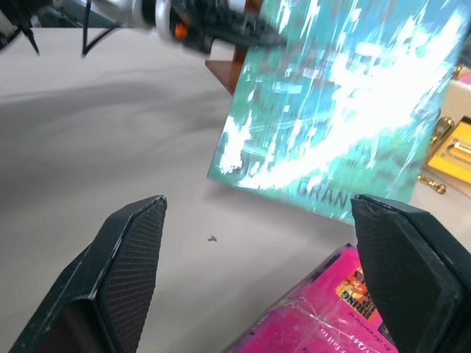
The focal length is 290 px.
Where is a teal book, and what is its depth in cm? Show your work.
Pixel: (331, 126)
Edge pixels: (245, 59), (435, 120)
Size in pixels = sqrt((435 - 245)^2 + (120 - 59)^2) = 200 px
Actual size ≈ 16.0 cm
Distance from the camera = focal length * actual size / size in pixels = 290 * 16.0 / 200 = 23.2 cm
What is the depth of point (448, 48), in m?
0.221
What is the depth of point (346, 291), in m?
0.213
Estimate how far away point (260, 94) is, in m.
0.247
